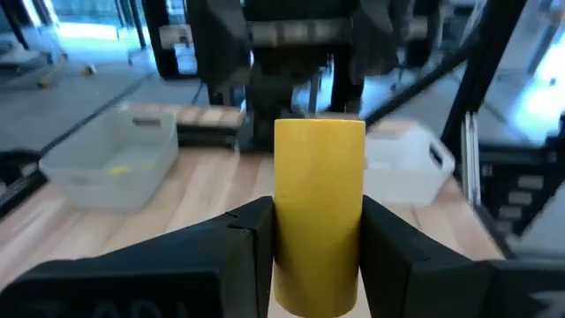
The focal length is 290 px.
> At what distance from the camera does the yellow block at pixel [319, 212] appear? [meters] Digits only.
0.084
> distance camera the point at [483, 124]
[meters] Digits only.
2.552
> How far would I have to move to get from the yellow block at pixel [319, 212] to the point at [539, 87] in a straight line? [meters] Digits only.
4.502
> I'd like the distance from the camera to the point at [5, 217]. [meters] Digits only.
0.419
